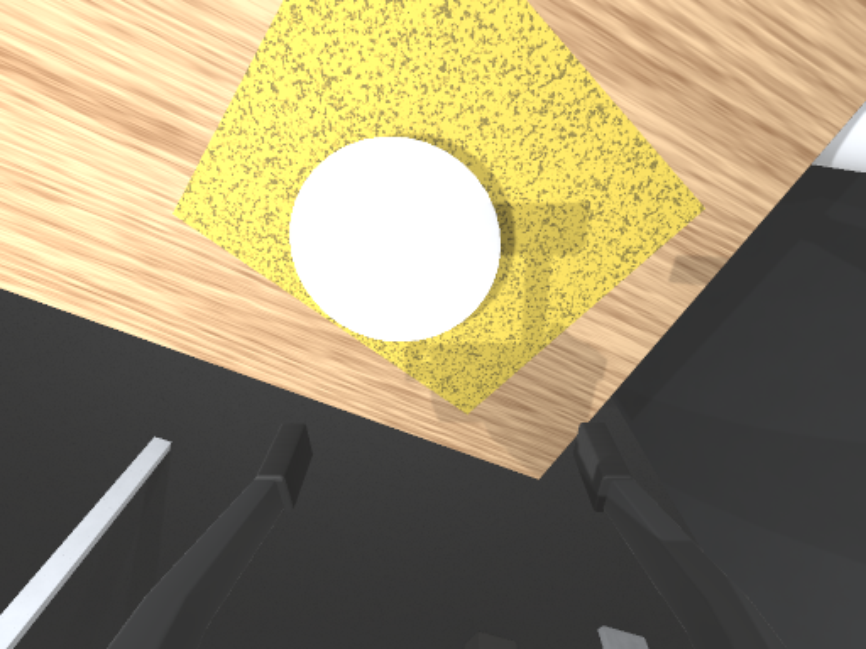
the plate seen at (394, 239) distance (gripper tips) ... 8.8 inches
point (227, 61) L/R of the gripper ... Left
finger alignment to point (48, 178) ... Left by 12.3 inches, up by 2.0 inches
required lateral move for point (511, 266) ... Right
